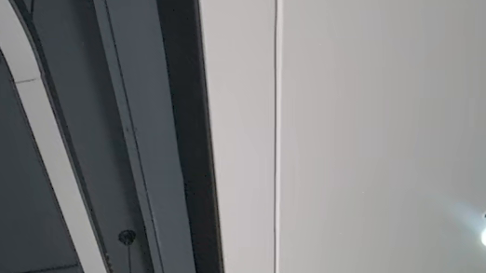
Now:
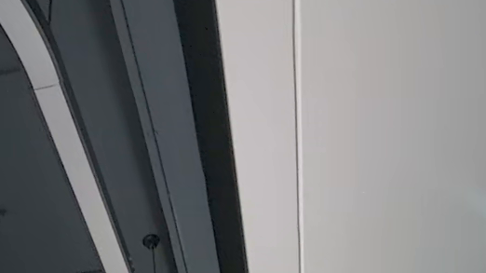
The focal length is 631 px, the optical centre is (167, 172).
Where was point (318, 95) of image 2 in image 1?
[298, 96]
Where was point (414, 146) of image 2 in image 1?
[390, 149]
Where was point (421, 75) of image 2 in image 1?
[398, 80]
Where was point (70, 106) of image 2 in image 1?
[51, 101]
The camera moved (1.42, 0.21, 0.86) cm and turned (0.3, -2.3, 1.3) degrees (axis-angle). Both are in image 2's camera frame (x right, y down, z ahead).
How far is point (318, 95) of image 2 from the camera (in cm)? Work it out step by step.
Same point in image 1: (298, 96)
Lens distortion: small
With the camera's turn undone = (298, 96) rotated by (-0.3, 2.3, -1.3) degrees = (323, 95)
Parallax in x = 323 − 318 = 5 px, too small to triangulate
Depth ≈ 188.2 cm
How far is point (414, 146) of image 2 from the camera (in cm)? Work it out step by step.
Same point in image 1: (390, 149)
Lens distortion: small
With the camera's turn undone = (390, 149) rotated by (-0.3, 2.3, -1.3) degrees = (418, 147)
Parallax in x = 418 − 414 = 4 px, too small to triangulate
Depth ≈ 205.8 cm
